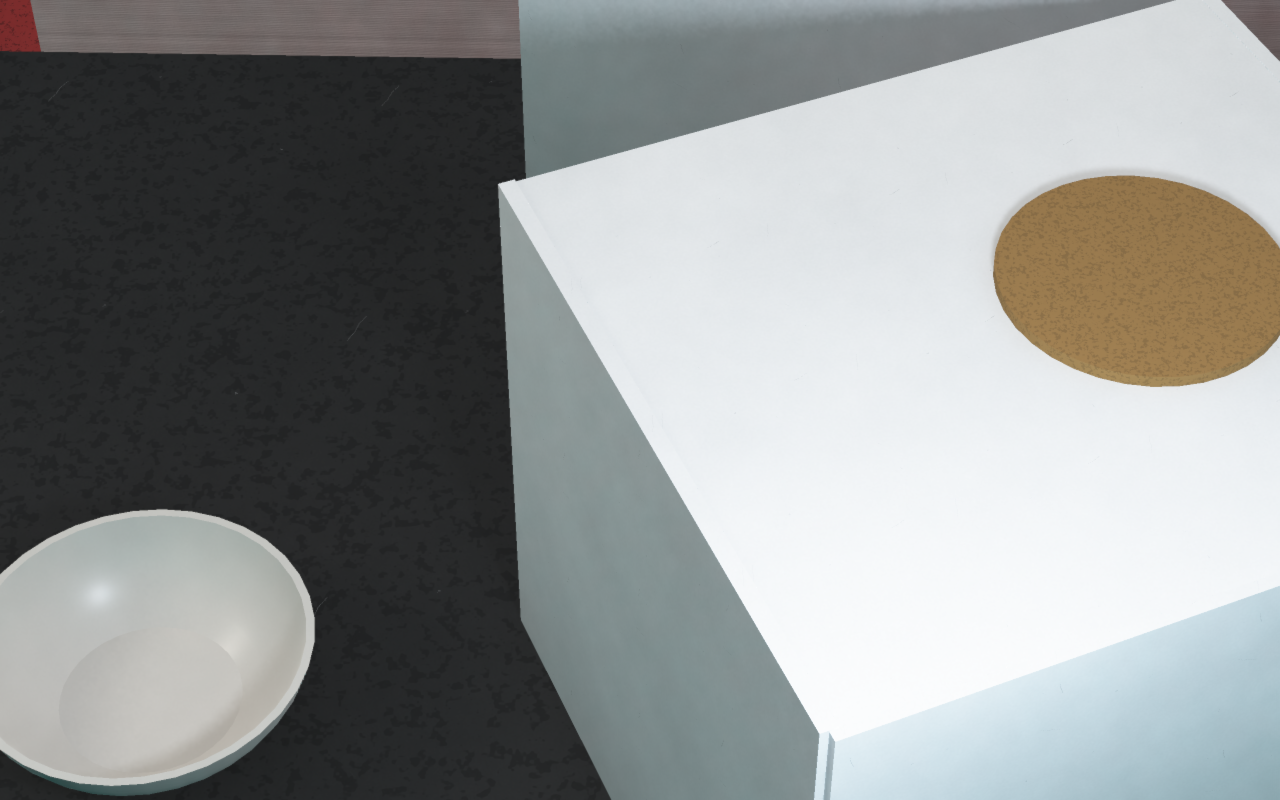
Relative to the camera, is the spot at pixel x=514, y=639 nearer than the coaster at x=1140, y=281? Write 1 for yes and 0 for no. 0
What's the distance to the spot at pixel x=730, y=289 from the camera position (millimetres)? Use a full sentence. Along the camera's viewing axis, the spot at pixel x=730, y=289 is 770 millimetres out.
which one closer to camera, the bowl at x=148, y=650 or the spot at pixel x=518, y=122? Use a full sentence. Of the bowl at x=148, y=650 and the spot at pixel x=518, y=122, the lower depth value goes to the bowl at x=148, y=650.
